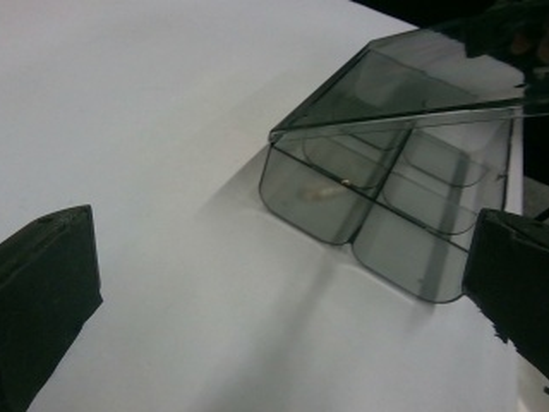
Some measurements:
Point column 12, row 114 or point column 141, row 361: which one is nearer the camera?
point column 141, row 361
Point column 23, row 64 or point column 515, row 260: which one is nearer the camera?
point column 515, row 260
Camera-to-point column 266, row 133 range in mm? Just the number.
279
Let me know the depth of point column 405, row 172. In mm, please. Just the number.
287
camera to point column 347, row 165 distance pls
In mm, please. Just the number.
273
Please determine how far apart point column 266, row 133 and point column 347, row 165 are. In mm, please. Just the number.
64
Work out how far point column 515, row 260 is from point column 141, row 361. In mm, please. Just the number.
136
